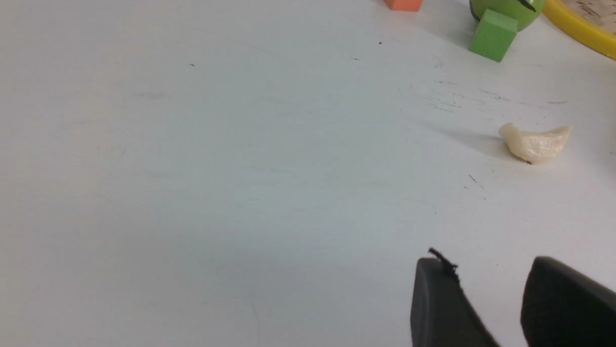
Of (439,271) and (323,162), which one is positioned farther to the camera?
(323,162)

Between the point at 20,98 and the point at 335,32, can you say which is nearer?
the point at 20,98

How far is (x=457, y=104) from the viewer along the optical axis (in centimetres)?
39.4

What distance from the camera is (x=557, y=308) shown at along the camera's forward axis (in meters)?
0.10

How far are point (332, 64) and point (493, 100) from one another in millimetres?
148

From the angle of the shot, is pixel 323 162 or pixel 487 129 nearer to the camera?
pixel 323 162

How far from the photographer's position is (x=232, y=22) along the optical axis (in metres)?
0.41

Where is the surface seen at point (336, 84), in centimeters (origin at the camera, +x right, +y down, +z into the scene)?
(2.3, -7.2, 37.4)

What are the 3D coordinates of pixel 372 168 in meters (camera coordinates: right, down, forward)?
(0.044, -0.004, 0.311)

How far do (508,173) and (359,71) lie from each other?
148 mm

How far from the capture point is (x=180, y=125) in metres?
0.30

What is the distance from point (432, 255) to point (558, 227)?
0.11 metres

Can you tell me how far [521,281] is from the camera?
26.7cm

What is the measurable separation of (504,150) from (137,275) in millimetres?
282

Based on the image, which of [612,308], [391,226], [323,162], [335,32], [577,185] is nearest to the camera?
[612,308]

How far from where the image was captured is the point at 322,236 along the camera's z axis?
260mm

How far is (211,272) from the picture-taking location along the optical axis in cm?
22.9

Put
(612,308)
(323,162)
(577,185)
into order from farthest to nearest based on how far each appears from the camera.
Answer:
(577,185) > (323,162) > (612,308)

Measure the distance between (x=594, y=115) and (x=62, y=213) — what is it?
44.9 centimetres

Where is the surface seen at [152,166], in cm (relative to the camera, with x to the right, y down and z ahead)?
(-9.2, -0.4, 27.1)

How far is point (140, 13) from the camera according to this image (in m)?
0.39

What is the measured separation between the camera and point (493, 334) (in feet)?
0.78

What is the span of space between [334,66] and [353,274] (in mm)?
209
